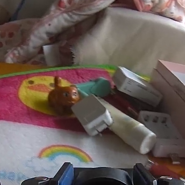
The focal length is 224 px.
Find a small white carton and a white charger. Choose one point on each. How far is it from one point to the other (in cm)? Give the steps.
Small white carton: pixel (136, 87), depth: about 32.5 cm
White charger: pixel (94, 116), depth: about 25.6 cm
Difference across the image: about 7.2 cm
Depth difference = 32.5 - 25.6 = 6.9 cm
Straight-line distance = sqrt(difference across the image^2 + depth difference^2) = sqrt(7.2^2 + 6.9^2) = 10.0 cm
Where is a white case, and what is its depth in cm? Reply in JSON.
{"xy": [164, 136], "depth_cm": 27.6}
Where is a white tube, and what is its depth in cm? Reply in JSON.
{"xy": [131, 131], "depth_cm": 25.3}
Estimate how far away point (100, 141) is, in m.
0.26
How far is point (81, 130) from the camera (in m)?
0.27
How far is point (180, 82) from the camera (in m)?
0.30
